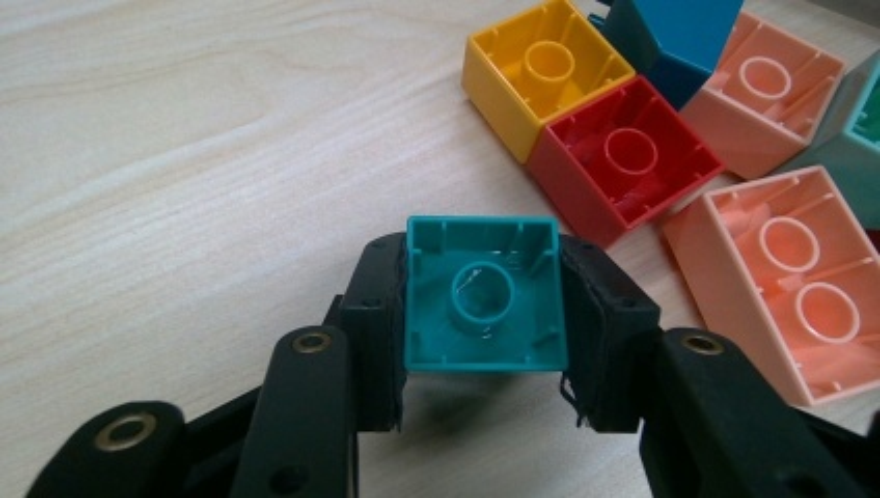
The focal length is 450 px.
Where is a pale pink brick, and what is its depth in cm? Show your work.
Location: (791, 281)
Edges: (744, 186), (842, 396)
Apparent span = √((842 - 744)² + (396 - 186)²) = 232 px
Actual span ≈ 4.7 cm
Distance = focal length · actual span / apparent span = 450 · 4.7 / 232 = 9.1 cm
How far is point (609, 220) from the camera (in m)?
0.094
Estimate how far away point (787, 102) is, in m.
0.121
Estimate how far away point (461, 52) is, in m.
0.143
